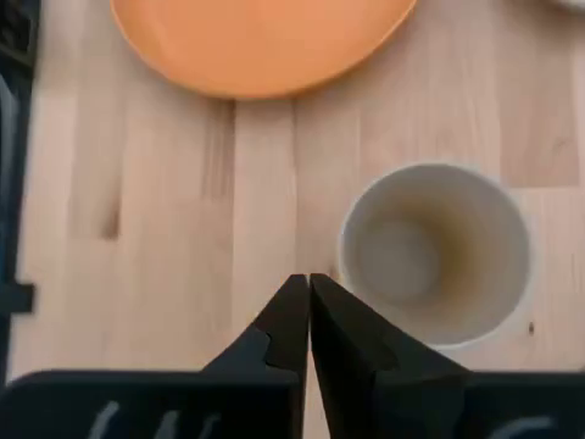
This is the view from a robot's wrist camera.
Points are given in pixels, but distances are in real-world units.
### Any idea how far point (380, 106) is from point (561, 120)?
It comes to 0.111 metres.

### What's the depth of point (490, 112) in this frame?
About 0.263 metres from the camera.

### camera to point (339, 121) distance pls
Its depth is about 0.277 metres.

### Camera-to-point (221, 159) range?
Approximately 0.287 metres.

### Which has the lower depth value, point (561, 120) or point (155, 81)?
Looks like point (561, 120).

### Tell me the distance from the viewpoint to point (380, 106).
It's roughly 0.274 metres from the lens.

